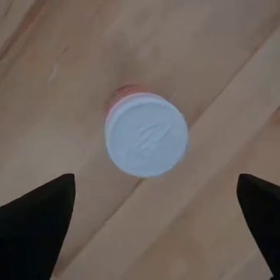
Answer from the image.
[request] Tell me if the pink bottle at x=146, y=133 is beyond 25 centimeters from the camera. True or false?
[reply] False
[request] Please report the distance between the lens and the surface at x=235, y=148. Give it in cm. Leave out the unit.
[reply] 21.4
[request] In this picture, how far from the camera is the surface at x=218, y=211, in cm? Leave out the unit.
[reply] 23.0
